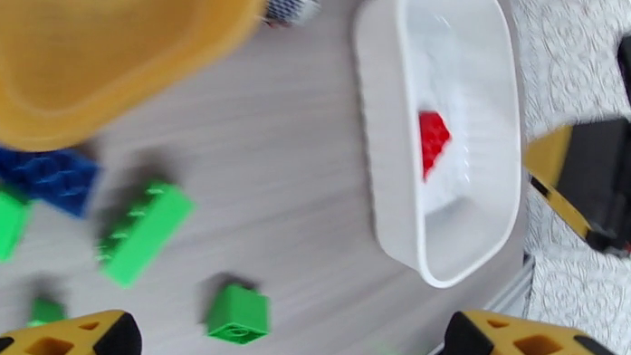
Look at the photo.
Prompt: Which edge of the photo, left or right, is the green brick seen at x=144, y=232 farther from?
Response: Right

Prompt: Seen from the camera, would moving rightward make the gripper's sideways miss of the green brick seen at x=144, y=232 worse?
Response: Yes

